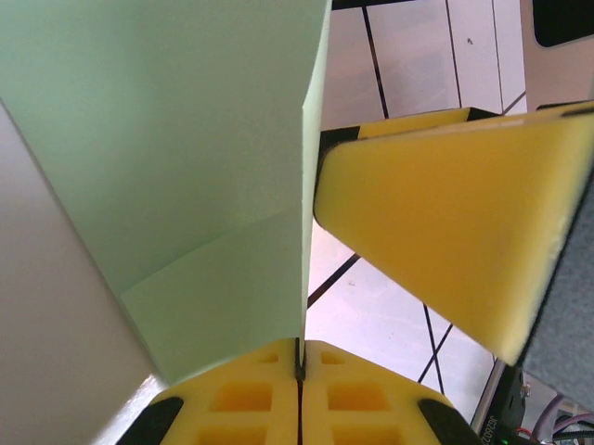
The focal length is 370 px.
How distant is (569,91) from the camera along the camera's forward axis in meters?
0.403

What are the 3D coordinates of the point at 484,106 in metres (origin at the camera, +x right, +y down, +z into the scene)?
(0.146, -0.092, 0.283)

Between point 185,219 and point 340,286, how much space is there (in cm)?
7.8

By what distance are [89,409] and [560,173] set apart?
0.103 m

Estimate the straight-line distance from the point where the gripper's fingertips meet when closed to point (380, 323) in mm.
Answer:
95

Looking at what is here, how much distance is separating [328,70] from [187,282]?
0.097 m

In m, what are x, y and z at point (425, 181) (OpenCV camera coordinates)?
(0.020, -0.007, 0.056)

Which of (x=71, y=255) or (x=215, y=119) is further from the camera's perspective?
(x=215, y=119)

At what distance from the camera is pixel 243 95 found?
0.112m

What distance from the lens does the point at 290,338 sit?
0.298ft

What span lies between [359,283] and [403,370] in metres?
0.069

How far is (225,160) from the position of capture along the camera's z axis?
109 millimetres

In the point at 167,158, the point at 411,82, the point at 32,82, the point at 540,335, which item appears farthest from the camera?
the point at 411,82

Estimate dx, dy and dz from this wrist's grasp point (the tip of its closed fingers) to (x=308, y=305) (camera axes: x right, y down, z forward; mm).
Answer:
(4, -3, 46)

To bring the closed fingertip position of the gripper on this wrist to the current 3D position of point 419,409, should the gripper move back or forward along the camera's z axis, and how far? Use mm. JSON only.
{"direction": "back", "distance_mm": 34}

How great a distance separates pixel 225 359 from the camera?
11.1cm

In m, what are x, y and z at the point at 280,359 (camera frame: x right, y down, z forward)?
(-0.003, 0.029, 0.079)

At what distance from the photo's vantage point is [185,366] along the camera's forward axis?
102mm

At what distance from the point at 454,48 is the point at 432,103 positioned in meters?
0.055

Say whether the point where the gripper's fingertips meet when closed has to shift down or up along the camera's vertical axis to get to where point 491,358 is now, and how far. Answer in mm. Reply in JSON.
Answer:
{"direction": "down", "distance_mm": 83}

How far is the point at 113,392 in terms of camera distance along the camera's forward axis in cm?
8.9

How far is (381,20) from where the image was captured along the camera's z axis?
0.172 m

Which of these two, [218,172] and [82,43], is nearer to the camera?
[82,43]

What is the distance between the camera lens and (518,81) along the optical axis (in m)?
0.357

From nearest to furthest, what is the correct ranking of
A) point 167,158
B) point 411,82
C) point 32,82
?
point 32,82 → point 167,158 → point 411,82

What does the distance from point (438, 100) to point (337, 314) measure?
0.148m
